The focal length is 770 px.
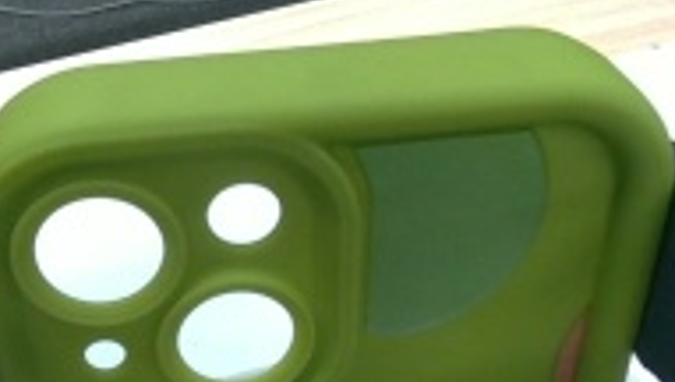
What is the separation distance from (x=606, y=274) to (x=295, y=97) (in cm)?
4.2

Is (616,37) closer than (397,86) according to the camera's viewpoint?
No

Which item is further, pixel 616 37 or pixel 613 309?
pixel 616 37

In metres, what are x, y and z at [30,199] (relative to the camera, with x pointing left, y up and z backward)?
(0.031, -0.001, -0.074)

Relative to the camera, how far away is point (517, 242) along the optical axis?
8.8 cm

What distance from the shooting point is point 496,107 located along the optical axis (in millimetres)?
79

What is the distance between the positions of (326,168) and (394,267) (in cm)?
1.5

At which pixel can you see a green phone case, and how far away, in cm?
(326, 295), 8.6 cm

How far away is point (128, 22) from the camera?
137.4 centimetres

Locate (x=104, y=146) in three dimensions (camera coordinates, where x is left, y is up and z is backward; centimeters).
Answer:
(2.3, 0.4, -7.2)

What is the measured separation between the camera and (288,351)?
9.0cm

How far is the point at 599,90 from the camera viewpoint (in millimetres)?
81

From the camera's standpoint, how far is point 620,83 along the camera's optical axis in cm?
8.2

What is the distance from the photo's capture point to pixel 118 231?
24.0 cm

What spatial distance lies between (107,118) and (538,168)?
45 millimetres

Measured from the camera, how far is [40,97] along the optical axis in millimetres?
75

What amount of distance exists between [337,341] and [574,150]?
0.107 feet

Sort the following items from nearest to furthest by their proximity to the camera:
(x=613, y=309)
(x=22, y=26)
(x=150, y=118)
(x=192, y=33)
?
(x=150, y=118)
(x=613, y=309)
(x=192, y=33)
(x=22, y=26)
